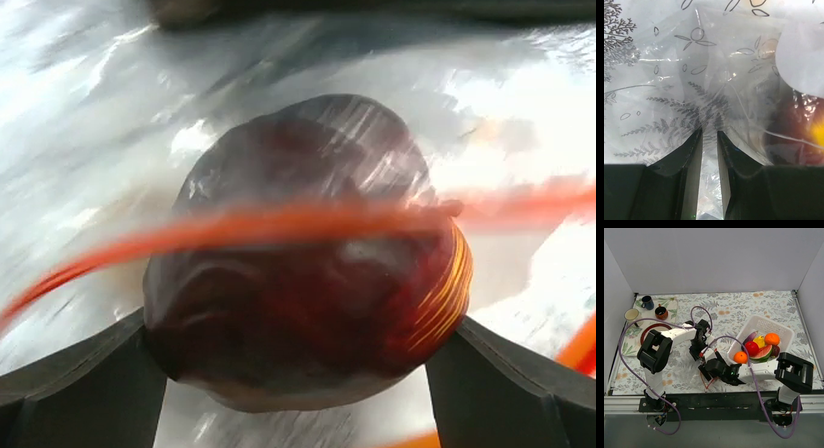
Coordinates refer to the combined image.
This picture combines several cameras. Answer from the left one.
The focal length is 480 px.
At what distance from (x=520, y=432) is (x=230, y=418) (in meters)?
0.113

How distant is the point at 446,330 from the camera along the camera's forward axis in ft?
0.361

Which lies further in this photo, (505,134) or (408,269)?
(505,134)

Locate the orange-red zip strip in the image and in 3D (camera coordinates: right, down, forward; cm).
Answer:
(278, 229), at (-0.4, 0.1, 10.1)

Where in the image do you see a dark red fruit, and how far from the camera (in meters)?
[303,158], 0.107 meters

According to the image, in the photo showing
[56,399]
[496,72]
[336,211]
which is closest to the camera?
[56,399]

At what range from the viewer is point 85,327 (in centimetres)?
16.4

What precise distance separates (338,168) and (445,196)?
0.288ft

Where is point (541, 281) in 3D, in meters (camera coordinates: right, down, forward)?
(0.093, 0.022, 0.179)

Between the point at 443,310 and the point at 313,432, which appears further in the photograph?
the point at 313,432

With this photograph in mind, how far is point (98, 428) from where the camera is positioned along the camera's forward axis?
89 millimetres

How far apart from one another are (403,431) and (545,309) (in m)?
0.072

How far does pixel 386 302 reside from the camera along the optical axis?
0.098m

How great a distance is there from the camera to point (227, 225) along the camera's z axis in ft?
0.349

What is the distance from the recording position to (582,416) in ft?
0.198

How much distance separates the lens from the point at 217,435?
165mm

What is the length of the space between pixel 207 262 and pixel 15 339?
0.103 metres

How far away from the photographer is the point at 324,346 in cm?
9.8

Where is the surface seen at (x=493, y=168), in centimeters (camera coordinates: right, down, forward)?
(7.5, -2.1, 18.1)
